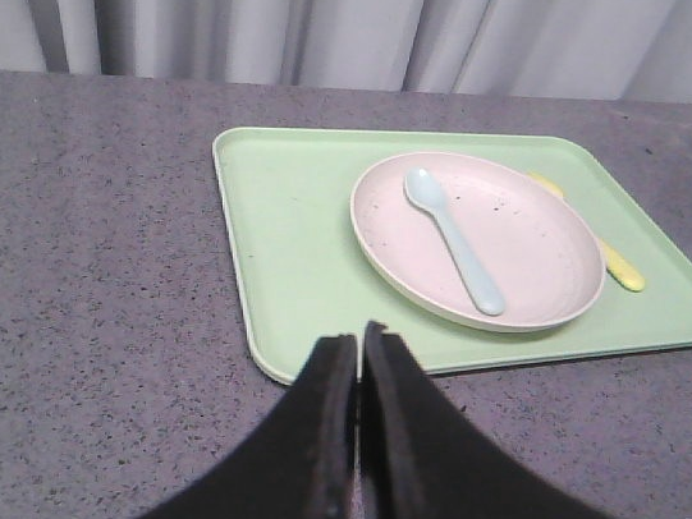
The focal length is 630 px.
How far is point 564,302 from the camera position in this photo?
1.501 ft

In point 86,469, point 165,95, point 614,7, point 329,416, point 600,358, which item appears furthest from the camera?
point 614,7

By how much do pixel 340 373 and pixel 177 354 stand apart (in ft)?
0.956

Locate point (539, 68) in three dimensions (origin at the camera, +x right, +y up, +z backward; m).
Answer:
(0.231, 0.229, -0.739)

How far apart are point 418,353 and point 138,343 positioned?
172 millimetres

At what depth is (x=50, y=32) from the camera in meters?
0.562

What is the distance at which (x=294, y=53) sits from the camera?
646 millimetres

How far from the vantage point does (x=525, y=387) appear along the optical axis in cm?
40.8

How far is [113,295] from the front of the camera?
39.7 cm

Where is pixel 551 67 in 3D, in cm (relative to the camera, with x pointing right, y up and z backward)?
(24.7, 23.1, -74.1)

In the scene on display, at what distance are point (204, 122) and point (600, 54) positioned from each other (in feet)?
1.578

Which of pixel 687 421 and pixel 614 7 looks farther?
pixel 614 7

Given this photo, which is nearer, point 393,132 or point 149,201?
point 149,201

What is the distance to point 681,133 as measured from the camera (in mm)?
744

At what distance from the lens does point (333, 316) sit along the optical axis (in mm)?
418

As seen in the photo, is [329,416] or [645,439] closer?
[329,416]

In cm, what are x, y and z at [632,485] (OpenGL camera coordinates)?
(16.6, -13.1, -37.1)

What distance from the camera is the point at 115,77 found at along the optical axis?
586 mm

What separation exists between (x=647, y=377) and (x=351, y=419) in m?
0.398

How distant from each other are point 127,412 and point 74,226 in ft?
0.505

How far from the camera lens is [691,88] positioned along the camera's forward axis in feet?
2.681

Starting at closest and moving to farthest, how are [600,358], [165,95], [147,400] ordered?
[147,400], [600,358], [165,95]

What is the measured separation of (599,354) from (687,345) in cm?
8.1
